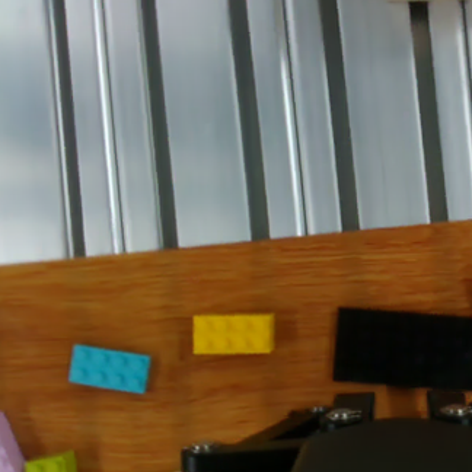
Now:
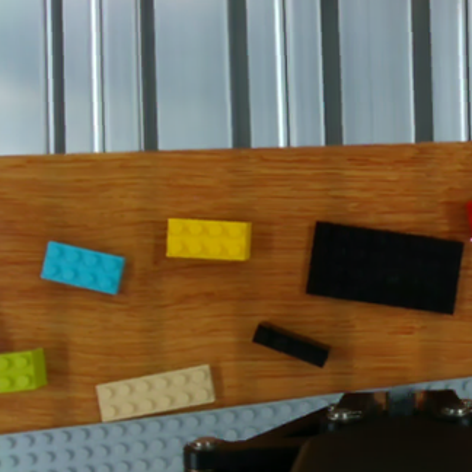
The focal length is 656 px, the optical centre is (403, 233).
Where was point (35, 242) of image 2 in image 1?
[61, 346]
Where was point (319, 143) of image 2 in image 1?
[336, 229]
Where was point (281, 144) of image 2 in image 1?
[299, 233]
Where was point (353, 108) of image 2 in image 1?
[367, 193]
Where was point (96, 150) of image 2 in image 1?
[117, 251]
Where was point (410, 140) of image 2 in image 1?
[425, 218]
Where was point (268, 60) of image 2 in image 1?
[281, 151]
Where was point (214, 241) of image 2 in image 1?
[239, 335]
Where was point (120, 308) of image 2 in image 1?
[148, 405]
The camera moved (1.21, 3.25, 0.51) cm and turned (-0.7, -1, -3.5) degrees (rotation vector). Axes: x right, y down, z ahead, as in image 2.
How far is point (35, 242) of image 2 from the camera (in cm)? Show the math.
Match in image 1: (61, 346)
Lens distortion: small
Corrected for the turn = (61, 346) rotated by (0.7, 1, 3.5) degrees = (70, 316)
Disparity in y = 316 - 242 = 74 px
Pixels from centre = 316 - 233 = 83 px
Depth = (focal length * move down - pixels from centre * move ahead) / disparity = (656 * 3.25 - 83 * 0.51) / 74 = (2132 - 42.33) / 74 = 2089.67 / 74 = 28.2 cm
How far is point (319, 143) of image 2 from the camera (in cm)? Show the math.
Match in image 1: (336, 229)
Lens distortion: small
Corrected for the turn = (336, 229) rotated by (0.7, 1, 3.5) degrees = (348, 217)
Disparity in y = 217 - 143 = 74 px
Pixels from centre = 217 - 233 = -16 px
Depth = (focal length * move down - pixels from centre * move ahead) / disparity = (656 * 3.25 - (-16) * 0.51) / 74 = (2132 - (-8.16)) / 74 = 2140.16 / 74 = 28.9 cm
